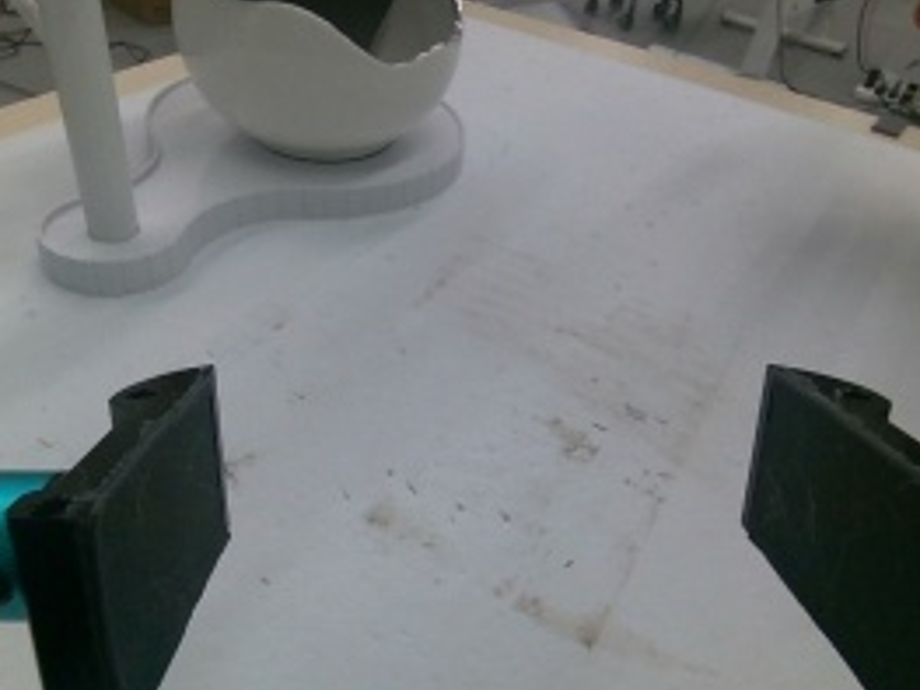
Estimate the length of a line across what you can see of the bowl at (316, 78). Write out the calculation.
Physical size: about 11.9 cm
Edge pixels: (190, 73), (453, 73)
Size in pixels = 453 - 190 = 263 px
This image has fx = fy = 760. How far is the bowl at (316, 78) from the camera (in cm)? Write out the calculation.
Depth = focal length * physical size / size in pixels = 760 * 11.9 / 263 = 34.4 cm
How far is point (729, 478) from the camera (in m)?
0.258
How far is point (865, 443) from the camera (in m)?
0.081
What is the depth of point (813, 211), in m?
0.418
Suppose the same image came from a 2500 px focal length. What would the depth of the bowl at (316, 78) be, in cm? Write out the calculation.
Depth = focal length * physical size / size in pixels = 2500 * 11.9 / 263 = 113.1 cm
